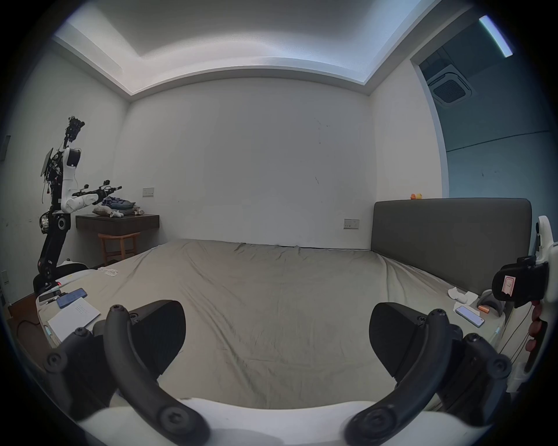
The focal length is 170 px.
How far into the scene is the spot at 332,234, counting from the camera?
approx. 1.57 m

At what distance from the camera does the spot at 161,246 appear?
approx. 1.14 m

how far away is the spot at 345,187 from the camera in this shot
approx. 1.54 m

Guess how far the spot at 357,319 is from the lens.
approx. 0.46 m

